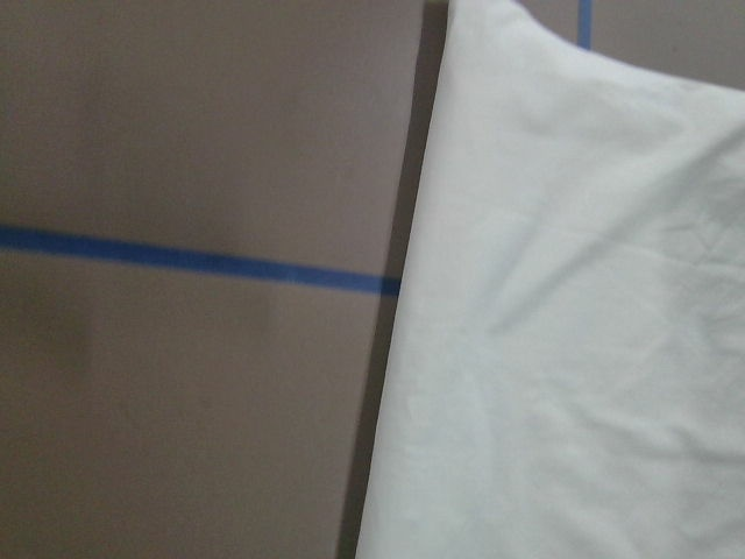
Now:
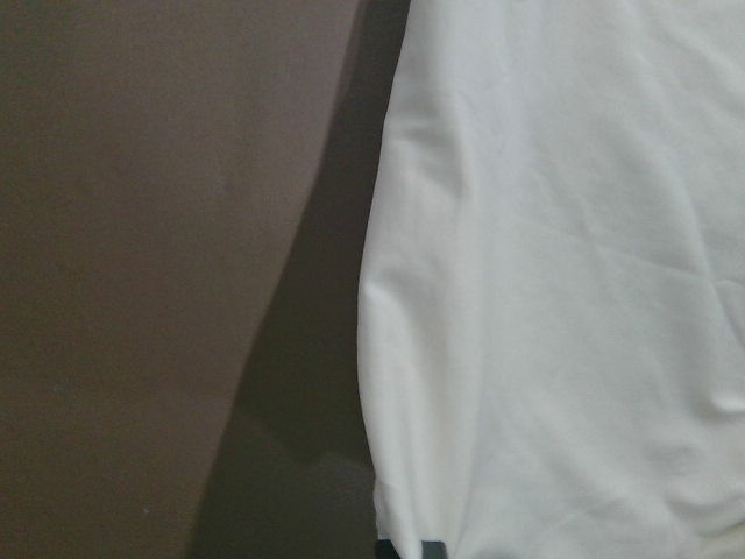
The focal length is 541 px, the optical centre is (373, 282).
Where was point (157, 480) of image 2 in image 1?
out of view
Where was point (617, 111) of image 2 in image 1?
[578, 519]
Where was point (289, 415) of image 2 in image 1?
out of view
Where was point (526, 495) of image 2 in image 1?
out of view
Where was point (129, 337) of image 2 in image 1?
out of view
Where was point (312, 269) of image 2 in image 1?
out of view
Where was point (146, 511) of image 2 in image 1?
out of view
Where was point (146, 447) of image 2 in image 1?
out of view
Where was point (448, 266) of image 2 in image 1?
out of view
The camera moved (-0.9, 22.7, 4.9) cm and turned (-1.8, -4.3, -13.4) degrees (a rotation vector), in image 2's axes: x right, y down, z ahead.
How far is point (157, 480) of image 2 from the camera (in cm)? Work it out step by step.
Match in image 1: out of view, so can't triangulate
Estimated depth: about 20.4 cm
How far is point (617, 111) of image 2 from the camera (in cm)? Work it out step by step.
Match in image 1: (578, 519)
Lens distortion: small
Corrected for the turn = (578, 519) rotated by (1.8, 4.3, 13.4) degrees = (562, 551)
Parallax in y = 551 - 111 = 440 px
Pixels from centre = 551 - 282 = 269 px
Depth = (focal length * move down - pixels from centre * move ahead) / parallax = (541 * 22.7 - 269 * 4.9) / 440 = (12280.7 - 1318.1) / 440 = 10962.6 / 440 = 24.9 cm
